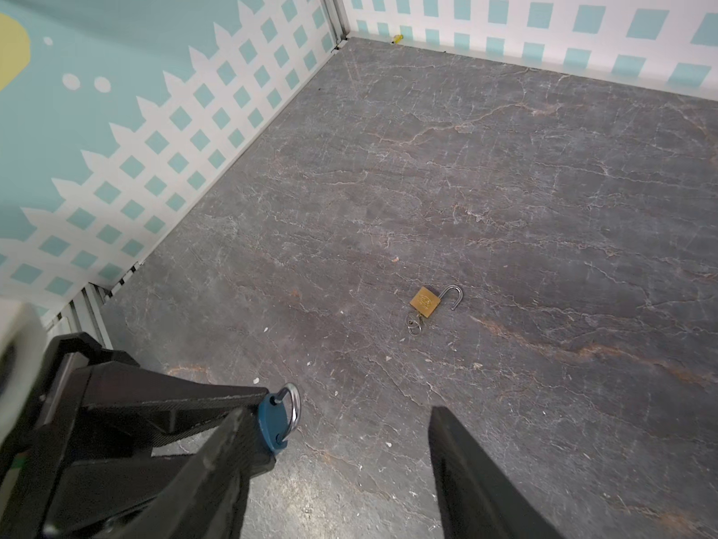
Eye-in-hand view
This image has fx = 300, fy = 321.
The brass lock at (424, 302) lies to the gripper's right.
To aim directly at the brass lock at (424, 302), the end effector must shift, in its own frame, down.
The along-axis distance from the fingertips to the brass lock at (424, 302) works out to 8.4 in.
